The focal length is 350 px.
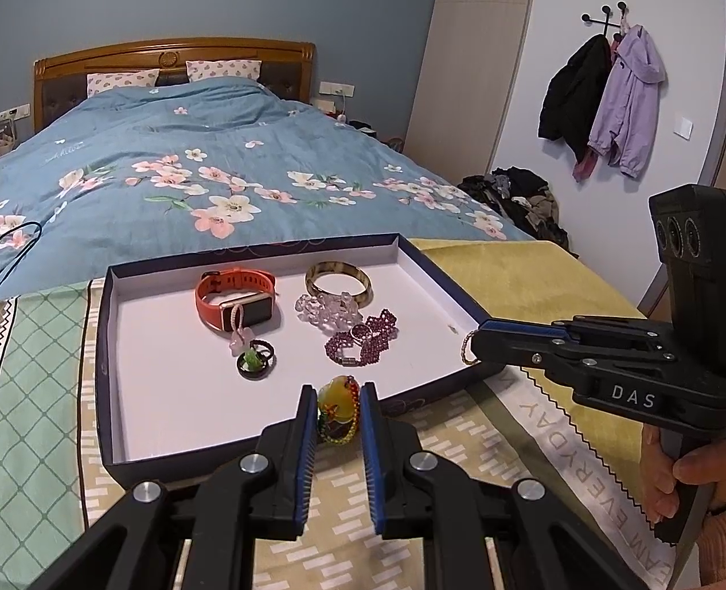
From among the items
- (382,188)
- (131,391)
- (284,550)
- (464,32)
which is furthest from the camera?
(464,32)

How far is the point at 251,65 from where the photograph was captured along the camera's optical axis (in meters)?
1.67

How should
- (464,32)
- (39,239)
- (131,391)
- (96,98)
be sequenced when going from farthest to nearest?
(464,32), (96,98), (39,239), (131,391)

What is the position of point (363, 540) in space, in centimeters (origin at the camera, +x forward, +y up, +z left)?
(15.6, -13.1, -0.3)

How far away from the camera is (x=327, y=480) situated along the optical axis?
18.3 cm

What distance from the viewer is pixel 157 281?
0.27 meters

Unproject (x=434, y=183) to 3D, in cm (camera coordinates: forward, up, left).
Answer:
(103.2, 34.0, -22.3)

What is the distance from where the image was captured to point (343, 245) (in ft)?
1.18

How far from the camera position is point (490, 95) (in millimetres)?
1830

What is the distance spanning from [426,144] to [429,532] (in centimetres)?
269.3

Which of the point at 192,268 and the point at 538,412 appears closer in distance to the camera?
the point at 538,412

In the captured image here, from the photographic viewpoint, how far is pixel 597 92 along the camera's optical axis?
3.735 feet

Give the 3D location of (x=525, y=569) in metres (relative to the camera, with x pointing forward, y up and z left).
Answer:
(0.049, -0.054, -0.034)

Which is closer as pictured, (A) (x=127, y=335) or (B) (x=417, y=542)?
(B) (x=417, y=542)

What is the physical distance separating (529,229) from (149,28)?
2.40 metres

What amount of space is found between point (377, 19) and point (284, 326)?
8.494 feet

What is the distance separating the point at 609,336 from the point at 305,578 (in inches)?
8.32

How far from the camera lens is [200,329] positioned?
0.25 metres

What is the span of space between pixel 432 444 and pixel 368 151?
1.14 m

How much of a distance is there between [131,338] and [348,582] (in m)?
0.23

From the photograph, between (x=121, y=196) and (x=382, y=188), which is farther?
(x=382, y=188)

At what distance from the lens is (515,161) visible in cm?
180.6

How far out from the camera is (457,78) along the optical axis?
2.02 metres
